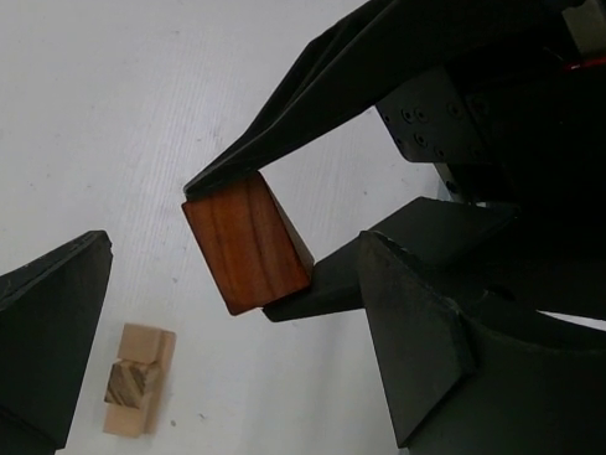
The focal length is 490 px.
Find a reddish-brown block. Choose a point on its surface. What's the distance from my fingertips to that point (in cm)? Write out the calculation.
Where the fingertips would meet: pixel (229, 240), depth ≈ 14.9 cm
Reddish-brown block: pixel (260, 262), depth ≈ 16.3 cm
Ahead = object depth - fingertip depth = 16.3 - 14.9 = 1.4 cm
Right of the fingertips ≈ 1.0 cm
Down from the fingertips ≈ 0.9 cm
Distance = √(ahead² + right² + down²) = √(1.4² + 1.0² + 0.9²) = 1.9 cm
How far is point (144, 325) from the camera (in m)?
0.46
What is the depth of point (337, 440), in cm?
44.4
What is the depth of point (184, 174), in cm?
50.2
